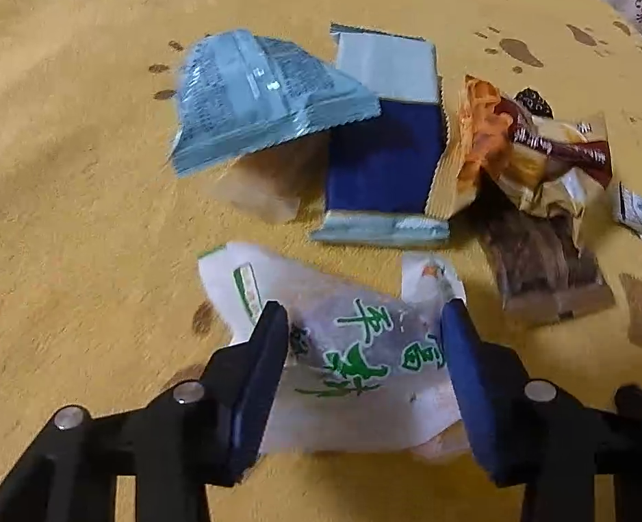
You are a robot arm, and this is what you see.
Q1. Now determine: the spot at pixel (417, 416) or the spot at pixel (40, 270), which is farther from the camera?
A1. The spot at pixel (40, 270) lies farther out.

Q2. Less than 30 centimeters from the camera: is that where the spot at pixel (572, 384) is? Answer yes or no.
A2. Yes.

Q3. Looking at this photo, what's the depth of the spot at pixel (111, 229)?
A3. 16.7 centimeters.

